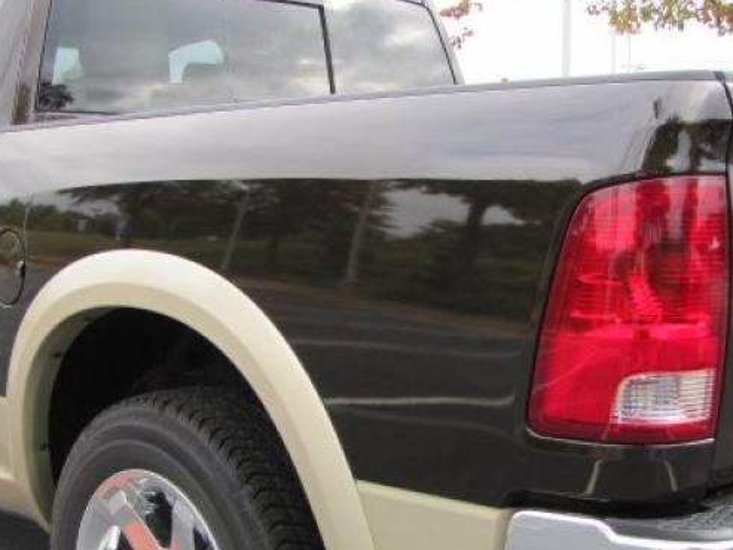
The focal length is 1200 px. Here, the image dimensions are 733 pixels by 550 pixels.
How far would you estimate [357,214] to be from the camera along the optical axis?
83.2 inches

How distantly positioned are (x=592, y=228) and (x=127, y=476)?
1211mm

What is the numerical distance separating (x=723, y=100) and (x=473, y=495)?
2.41 feet

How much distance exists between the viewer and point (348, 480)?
2.10 meters

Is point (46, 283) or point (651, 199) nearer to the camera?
point (651, 199)

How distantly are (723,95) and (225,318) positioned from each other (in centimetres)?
98

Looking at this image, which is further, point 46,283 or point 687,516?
point 46,283

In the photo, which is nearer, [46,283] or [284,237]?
[284,237]

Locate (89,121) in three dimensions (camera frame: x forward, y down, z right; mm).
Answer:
(2771, -350, -633)

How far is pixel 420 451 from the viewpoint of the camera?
2.00m

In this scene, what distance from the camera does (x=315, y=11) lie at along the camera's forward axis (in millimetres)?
3873

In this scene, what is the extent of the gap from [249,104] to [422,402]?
79 cm

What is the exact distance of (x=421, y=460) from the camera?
2.00 metres

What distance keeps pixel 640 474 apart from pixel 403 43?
2.69m

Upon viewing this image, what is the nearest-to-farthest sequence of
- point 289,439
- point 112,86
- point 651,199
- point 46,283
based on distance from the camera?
point 651,199, point 289,439, point 46,283, point 112,86

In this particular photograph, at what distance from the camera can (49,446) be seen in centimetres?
292

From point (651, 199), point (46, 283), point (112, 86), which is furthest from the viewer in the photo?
point (112, 86)

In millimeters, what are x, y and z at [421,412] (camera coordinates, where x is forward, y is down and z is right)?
(1998, 231, 92)

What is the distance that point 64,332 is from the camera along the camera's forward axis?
2.69 m

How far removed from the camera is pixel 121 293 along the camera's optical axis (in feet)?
8.14

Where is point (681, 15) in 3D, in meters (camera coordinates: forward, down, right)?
(10.86, -2.29, 2.80)

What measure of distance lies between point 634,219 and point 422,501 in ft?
1.93

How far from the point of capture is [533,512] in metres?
1.88
